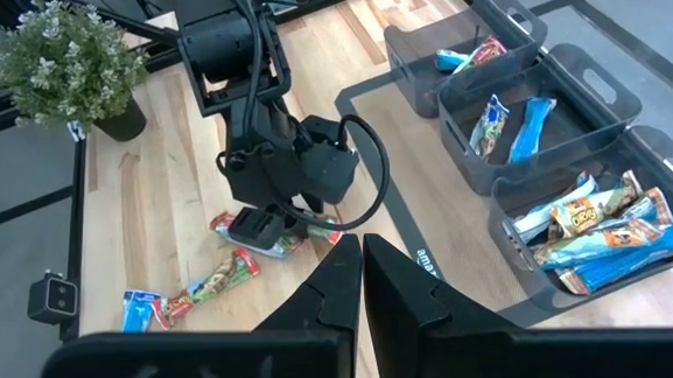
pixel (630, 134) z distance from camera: 0.423 meters
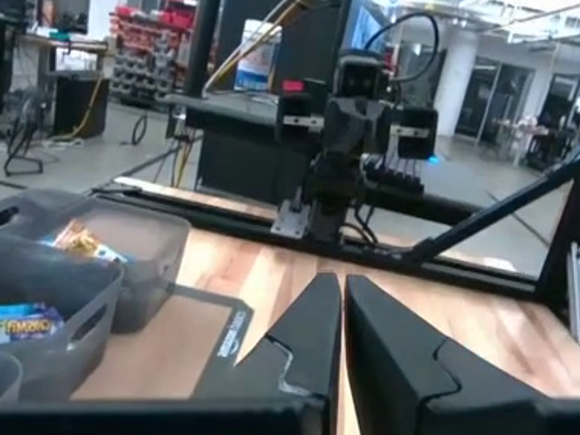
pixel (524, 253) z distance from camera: 0.719 meters
